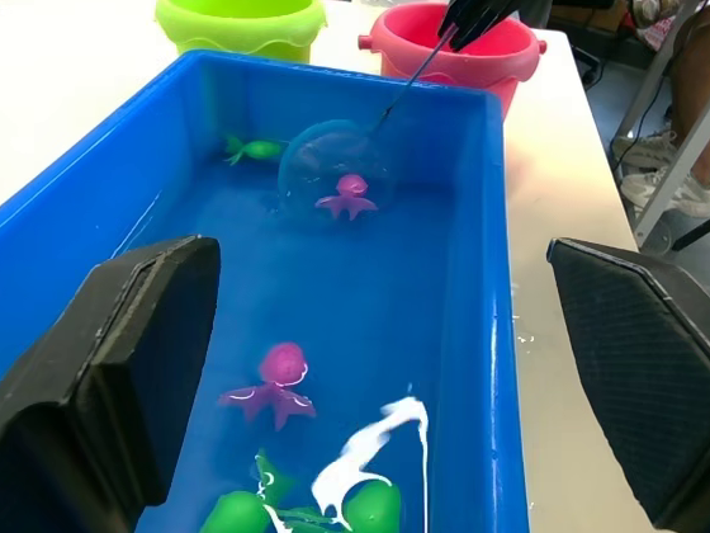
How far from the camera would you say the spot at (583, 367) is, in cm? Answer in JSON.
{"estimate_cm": 8.6}
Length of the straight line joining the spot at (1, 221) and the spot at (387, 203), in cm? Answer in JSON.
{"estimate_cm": 19.2}
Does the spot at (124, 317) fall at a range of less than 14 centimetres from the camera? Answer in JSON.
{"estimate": true}
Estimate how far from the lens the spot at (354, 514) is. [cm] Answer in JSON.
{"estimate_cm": 15.8}
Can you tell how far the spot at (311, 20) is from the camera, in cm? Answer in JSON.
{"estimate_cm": 33.0}
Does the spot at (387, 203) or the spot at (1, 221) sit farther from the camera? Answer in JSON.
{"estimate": "spot at (387, 203)"}
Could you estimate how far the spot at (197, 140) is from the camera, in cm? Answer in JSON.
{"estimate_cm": 31.1}
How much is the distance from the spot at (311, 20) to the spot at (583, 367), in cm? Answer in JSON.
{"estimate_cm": 31.0}
